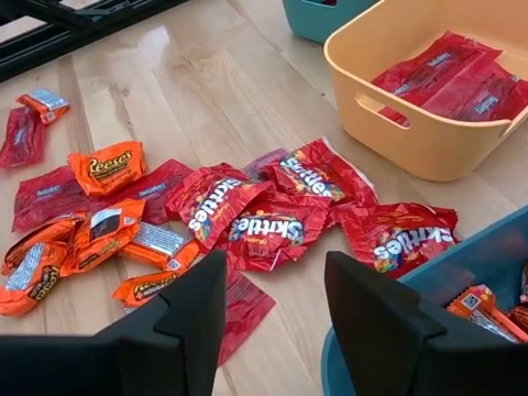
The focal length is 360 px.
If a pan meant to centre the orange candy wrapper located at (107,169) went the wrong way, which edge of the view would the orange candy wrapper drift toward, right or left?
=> left
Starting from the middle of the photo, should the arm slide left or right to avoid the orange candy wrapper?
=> right
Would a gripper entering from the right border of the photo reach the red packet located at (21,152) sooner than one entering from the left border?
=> no
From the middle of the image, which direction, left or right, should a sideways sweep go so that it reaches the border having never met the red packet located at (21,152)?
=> right
